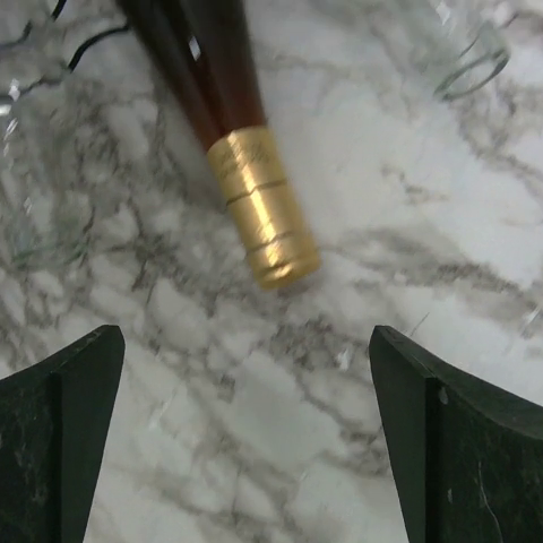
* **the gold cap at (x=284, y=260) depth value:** 0.193 m
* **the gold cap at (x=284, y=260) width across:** 0.026 m
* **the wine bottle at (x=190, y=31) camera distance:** 0.201 m
